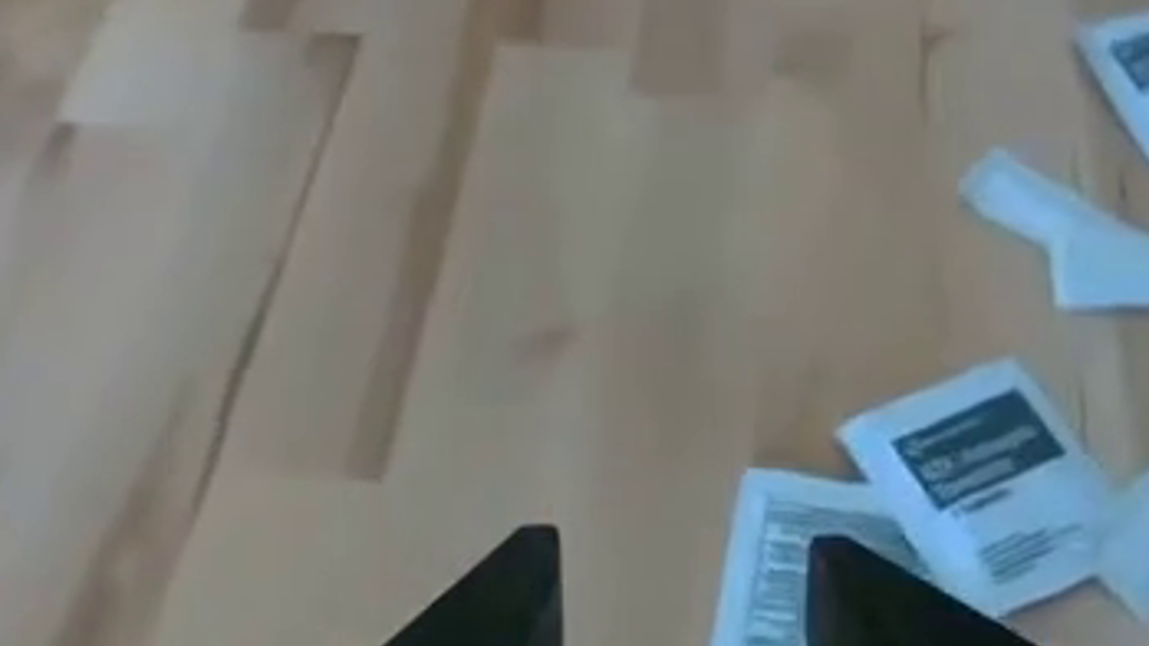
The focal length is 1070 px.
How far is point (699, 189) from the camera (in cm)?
29.8
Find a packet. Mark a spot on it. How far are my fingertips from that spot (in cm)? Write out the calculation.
Where the fingertips would meet: at (697, 578), depth ≈ 11.0 cm
Packet: at (979, 469), depth ≈ 24.6 cm
Forward = object depth - fingertip depth = 24.6 - 11.0 = 13.6 cm
Right of the fingertips ≈ 7.8 cm
Down from the fingertips ≈ -0.1 cm
Straight-line distance = sqrt(forward^2 + right^2 + down^2) = sqrt(13.6^2 + 7.8^2 + (-0.1)^2) = 15.7 cm
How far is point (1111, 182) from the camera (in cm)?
29.2
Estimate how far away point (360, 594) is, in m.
0.241
